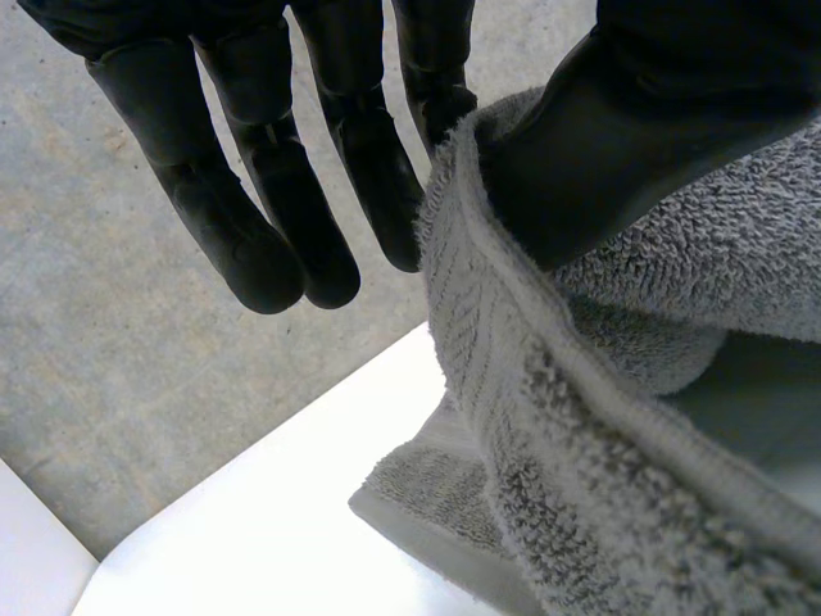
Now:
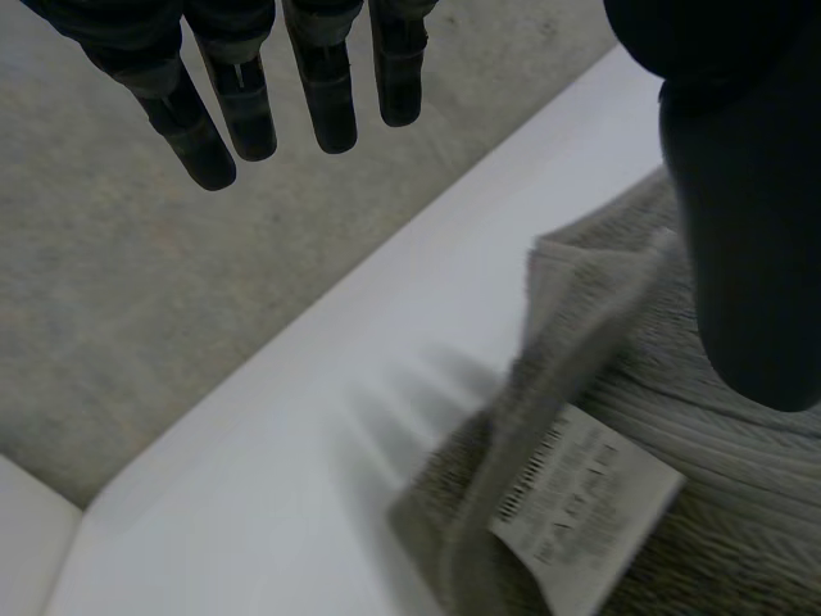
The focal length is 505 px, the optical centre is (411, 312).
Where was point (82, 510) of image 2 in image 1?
[98, 561]
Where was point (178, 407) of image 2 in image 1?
[190, 479]
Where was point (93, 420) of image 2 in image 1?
[120, 483]
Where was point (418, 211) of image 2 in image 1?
[410, 329]
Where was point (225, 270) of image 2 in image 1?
[242, 368]
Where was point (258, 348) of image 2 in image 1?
[262, 435]
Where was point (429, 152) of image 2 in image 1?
[422, 282]
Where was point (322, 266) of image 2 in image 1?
[323, 370]
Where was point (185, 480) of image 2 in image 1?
[181, 544]
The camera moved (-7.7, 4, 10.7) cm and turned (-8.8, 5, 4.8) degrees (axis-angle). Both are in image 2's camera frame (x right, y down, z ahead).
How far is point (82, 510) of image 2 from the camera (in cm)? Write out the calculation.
Match in image 1: (98, 561)
Lens distortion: small
Without the rotation = (98, 561) rotated by (8.8, -5, -4.8) degrees = (76, 508)
Disparity in x = 76 - 82 = -6 px, too small to triangulate
Estimated depth: about 52.3 cm
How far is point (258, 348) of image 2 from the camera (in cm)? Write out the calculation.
Match in image 1: (262, 435)
Lens distortion: small
Without the rotation = (262, 435) rotated by (8.8, -5, -4.8) degrees = (225, 371)
Disparity in x = 225 - 258 = -33 px
Pixels from centre = 225 - 411 = -186 px
Depth = (focal length * move right - pixels from centre * move ahead) / disparity = (505 * (-7.7) - (-186) * 10.7) / (-33) = (-3888.5 - (-1990.2)) / (-33) = -1898.3 / (-33) = 57.5 cm
